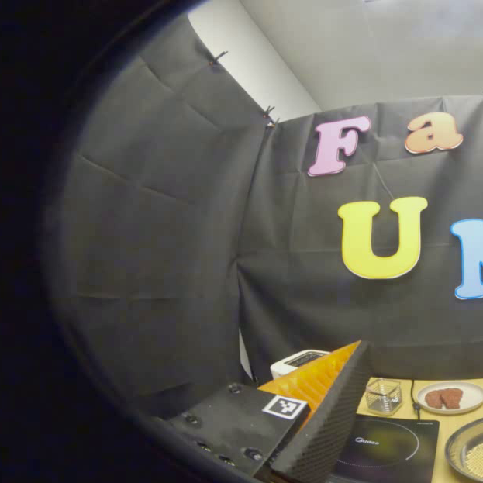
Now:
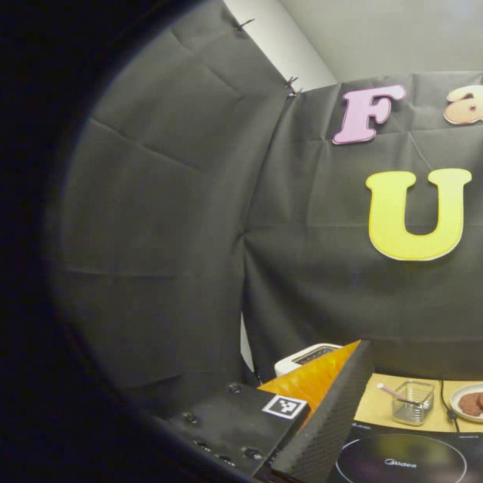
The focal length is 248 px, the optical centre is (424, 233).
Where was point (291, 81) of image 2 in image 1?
[268, 110]
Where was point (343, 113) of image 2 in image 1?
[316, 146]
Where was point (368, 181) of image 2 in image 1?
[340, 211]
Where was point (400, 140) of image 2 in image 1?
[366, 171]
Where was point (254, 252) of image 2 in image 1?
[246, 275]
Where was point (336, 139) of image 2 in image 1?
[310, 172]
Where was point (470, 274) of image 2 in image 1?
[430, 288]
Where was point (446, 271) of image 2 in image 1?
[409, 286]
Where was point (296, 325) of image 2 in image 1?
[287, 336]
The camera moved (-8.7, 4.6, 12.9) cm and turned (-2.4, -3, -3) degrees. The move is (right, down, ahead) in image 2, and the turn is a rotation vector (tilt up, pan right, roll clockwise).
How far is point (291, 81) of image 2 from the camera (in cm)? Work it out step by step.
Same point in image 1: (268, 110)
Lens distortion: too large to triangulate
Depth ≈ 103.8 cm
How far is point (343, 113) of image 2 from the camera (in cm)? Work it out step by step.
Same point in image 1: (316, 146)
Lens distortion: too large to triangulate
Depth ≈ 94.4 cm
